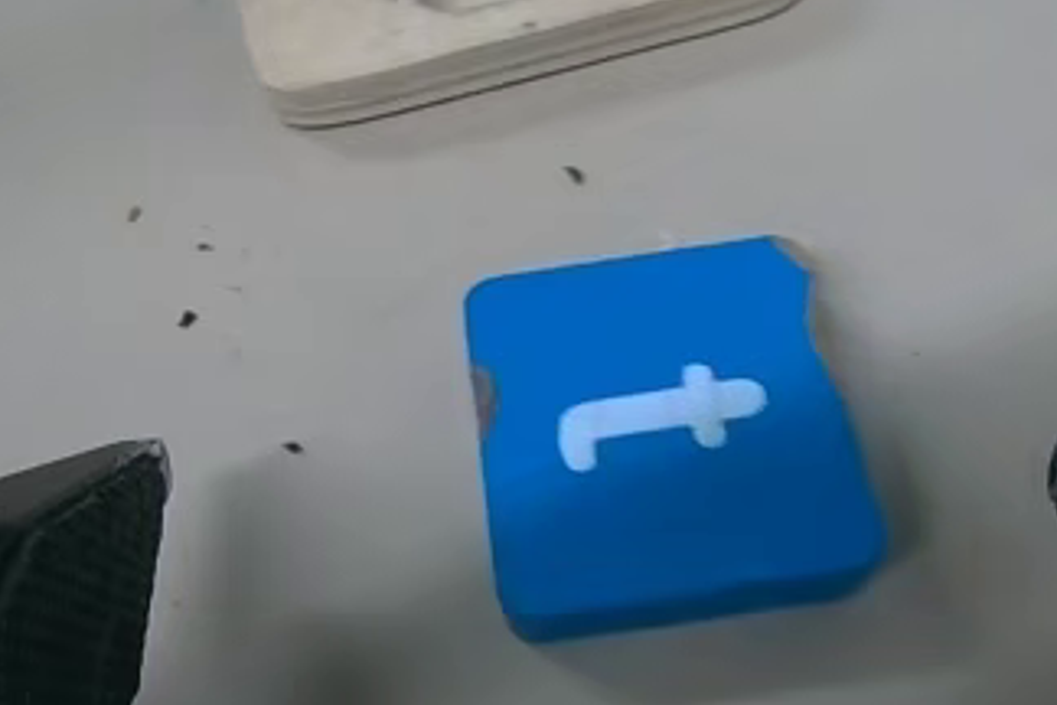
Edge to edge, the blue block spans 32 mm.
